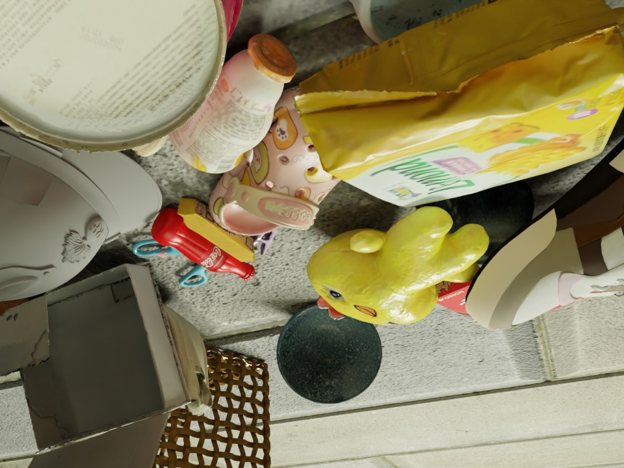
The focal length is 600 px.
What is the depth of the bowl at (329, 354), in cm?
79.4
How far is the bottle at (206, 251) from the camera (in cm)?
60.2
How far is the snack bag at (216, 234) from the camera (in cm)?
58.1
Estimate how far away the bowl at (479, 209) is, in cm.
57.2
